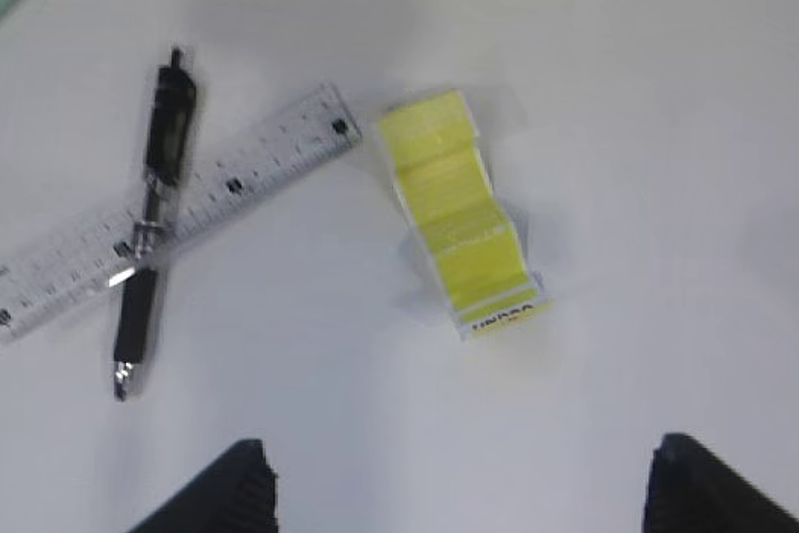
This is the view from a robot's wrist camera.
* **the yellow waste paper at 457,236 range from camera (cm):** 30
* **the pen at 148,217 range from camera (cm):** 30
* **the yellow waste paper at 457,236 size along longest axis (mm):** 96
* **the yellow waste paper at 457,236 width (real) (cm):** 4
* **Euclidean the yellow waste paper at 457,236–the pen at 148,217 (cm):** 12
